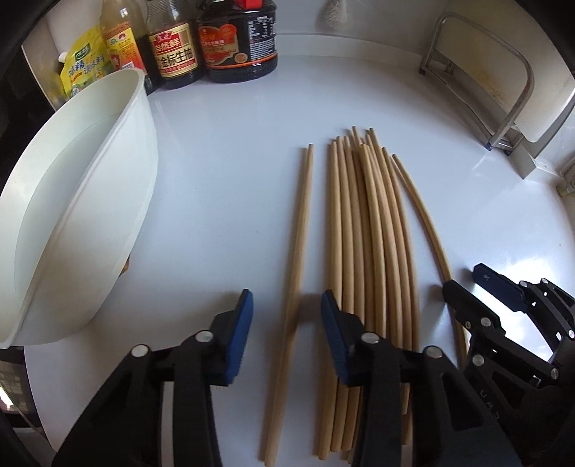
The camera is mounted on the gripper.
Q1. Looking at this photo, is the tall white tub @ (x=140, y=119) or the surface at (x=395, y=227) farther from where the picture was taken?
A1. The surface at (x=395, y=227) is farther.

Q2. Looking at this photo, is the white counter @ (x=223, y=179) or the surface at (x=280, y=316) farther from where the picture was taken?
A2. The white counter @ (x=223, y=179) is farther.

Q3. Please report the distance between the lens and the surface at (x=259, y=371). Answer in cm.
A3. It's about 11.1 centimetres away.

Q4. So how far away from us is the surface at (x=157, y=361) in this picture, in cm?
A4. That's 6.5 centimetres.

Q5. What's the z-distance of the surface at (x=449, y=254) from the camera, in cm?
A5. 13.9 centimetres, roughly.

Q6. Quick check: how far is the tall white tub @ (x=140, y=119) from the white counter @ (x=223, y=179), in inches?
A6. 3.1 inches

